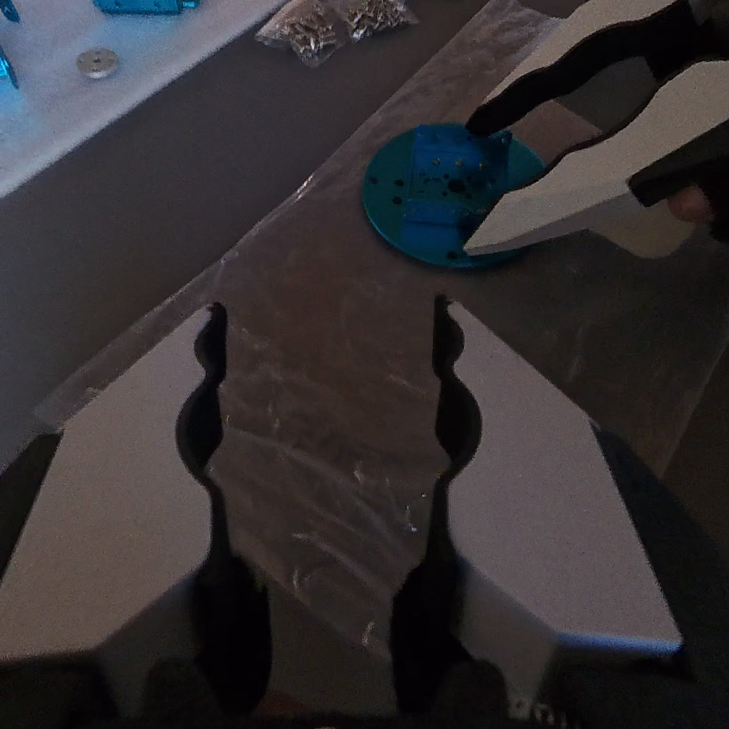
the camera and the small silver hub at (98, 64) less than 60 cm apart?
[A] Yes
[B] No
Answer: A
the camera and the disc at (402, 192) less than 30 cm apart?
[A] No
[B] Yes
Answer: B
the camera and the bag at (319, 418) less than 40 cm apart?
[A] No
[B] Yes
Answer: B
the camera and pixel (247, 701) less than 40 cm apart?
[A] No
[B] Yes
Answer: B
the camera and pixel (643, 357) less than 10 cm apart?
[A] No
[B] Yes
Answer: A
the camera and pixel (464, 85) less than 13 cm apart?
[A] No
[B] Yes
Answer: A
